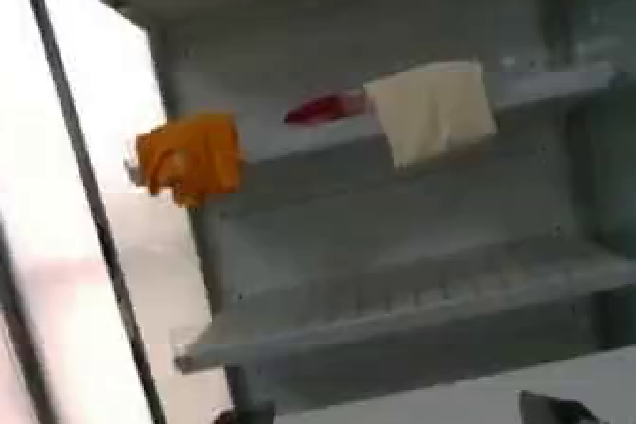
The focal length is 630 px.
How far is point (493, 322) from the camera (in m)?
1.524
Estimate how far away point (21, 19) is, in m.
1.674
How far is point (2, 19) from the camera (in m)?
1.677
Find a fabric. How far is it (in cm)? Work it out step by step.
Pixel: (430, 105)
Endpoints: (381, 126), (485, 96)
Apparent span = sqrt((485 - 381)**2 + (126 - 96)**2) = 108 px
Actual span ~ 19.0 cm
Depth = focal length * actual span / apparent span = 630 * 19.0 / 108 = 110.8 cm
